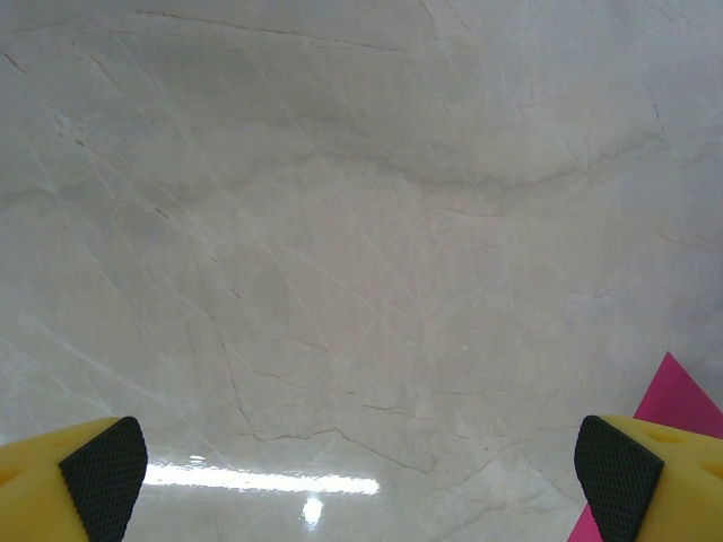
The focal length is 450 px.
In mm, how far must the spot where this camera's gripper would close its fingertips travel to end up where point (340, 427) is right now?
109

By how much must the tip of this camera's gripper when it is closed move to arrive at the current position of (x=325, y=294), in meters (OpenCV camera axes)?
(-0.013, -0.026, 0.093)

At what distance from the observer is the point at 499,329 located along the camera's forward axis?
23.0 centimetres

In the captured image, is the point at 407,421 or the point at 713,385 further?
the point at 713,385

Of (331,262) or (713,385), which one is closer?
(331,262)

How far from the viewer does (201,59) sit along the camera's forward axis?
0.154 meters

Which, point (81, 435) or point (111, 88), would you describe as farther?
point (111, 88)

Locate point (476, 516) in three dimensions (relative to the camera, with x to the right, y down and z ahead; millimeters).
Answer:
(66, 133, 239)

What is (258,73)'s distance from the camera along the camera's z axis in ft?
0.534

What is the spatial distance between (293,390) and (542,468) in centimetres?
16.8

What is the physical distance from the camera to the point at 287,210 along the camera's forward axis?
17.4 cm

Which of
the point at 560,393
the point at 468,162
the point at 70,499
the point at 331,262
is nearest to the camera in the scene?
the point at 70,499

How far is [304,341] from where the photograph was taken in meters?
0.184

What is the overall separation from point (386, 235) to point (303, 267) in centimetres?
4.0

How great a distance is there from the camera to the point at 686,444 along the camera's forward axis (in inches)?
2.89

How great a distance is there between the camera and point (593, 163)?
0.801ft

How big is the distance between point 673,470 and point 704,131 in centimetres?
30.7

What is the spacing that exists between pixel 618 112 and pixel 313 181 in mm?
187

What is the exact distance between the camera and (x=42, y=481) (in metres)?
0.065

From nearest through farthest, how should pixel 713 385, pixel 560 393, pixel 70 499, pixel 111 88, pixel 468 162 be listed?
pixel 70 499
pixel 111 88
pixel 468 162
pixel 560 393
pixel 713 385

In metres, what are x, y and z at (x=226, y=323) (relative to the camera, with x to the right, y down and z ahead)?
(-0.049, 0.020, 0.170)

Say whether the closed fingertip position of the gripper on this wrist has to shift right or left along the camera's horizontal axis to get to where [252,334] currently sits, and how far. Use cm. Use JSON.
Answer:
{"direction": "left", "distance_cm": 4.1}

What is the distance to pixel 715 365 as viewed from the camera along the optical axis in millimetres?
326

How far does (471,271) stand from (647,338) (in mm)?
157

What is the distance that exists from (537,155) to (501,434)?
0.149m

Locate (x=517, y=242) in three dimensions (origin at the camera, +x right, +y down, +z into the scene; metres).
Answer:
(0.084, -0.016, 0.227)

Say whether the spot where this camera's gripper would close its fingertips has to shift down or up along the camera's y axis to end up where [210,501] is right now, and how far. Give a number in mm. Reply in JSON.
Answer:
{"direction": "down", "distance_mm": 56}
